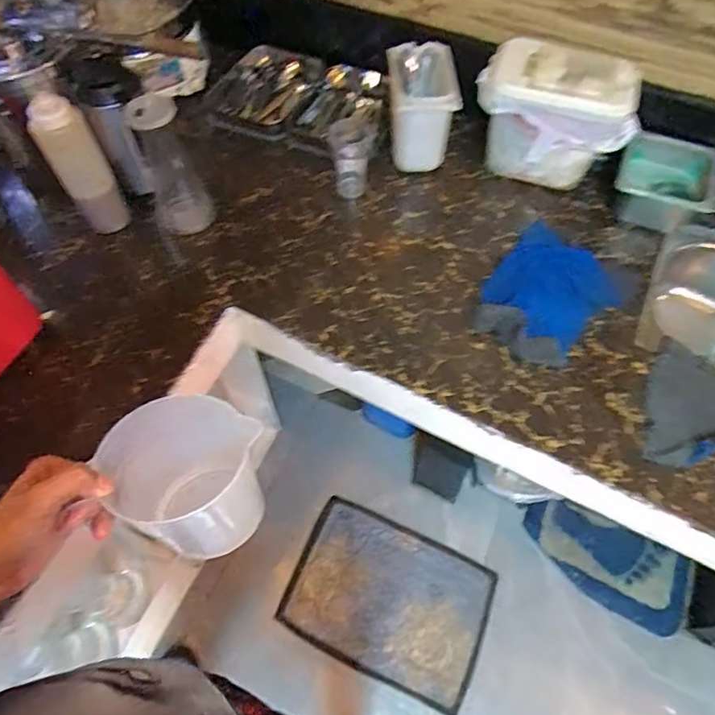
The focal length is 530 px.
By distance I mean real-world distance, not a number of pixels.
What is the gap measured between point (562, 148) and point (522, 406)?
0.487 m

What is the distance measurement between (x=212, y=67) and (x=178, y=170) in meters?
0.259

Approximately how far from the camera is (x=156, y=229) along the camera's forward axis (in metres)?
1.005

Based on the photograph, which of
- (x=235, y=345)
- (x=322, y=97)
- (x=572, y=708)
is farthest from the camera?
(x=572, y=708)

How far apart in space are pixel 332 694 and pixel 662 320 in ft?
3.648

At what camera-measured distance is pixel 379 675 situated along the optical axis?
1.316 m

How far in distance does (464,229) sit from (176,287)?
0.552 meters

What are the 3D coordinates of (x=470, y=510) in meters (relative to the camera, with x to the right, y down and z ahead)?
(0.310, 0.414, 1.481)

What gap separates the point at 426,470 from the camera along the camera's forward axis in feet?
4.969

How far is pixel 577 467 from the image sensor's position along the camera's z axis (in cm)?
79.4

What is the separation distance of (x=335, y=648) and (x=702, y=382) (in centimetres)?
102.5

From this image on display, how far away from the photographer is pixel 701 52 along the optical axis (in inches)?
34.23

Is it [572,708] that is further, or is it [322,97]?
[572,708]

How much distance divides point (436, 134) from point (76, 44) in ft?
2.213

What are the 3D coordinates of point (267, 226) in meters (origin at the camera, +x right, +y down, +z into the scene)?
(-0.175, -0.258, 1.018)

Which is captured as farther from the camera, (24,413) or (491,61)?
(491,61)

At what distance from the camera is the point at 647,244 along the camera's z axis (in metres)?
0.995

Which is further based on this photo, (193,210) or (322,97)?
(322,97)

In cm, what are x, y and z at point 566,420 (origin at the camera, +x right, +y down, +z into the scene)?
(32.2, 9.5, 82.2)

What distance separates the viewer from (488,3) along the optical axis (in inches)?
37.71

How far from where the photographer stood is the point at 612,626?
1.348 metres

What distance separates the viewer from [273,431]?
1538 mm

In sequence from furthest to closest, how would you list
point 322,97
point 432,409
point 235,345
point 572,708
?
point 572,708 > point 322,97 > point 235,345 > point 432,409
